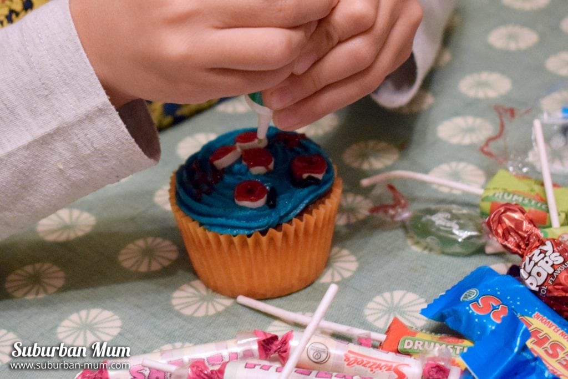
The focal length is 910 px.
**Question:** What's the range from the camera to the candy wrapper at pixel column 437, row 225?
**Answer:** around 0.404 meters

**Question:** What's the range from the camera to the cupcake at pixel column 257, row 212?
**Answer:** around 0.369 meters

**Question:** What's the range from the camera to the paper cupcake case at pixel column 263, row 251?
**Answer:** around 0.372 meters

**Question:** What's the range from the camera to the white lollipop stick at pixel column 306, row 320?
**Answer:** around 0.361 meters

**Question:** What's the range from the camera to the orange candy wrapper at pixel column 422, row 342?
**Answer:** around 0.345 meters

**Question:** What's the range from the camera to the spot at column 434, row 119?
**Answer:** around 0.491 meters

